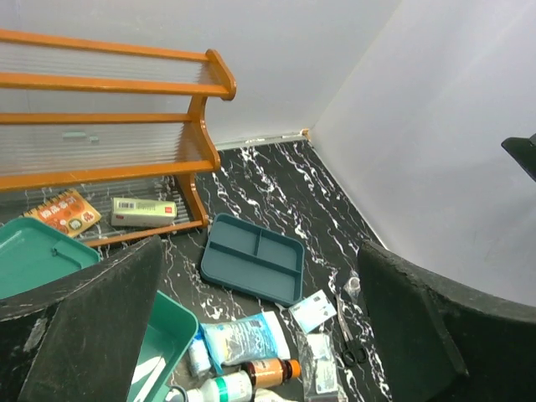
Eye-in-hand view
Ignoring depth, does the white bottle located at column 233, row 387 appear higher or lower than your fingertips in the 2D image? Lower
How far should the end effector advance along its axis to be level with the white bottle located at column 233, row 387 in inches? 1
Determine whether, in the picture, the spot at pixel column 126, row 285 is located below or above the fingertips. Below
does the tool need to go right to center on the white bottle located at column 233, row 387 No
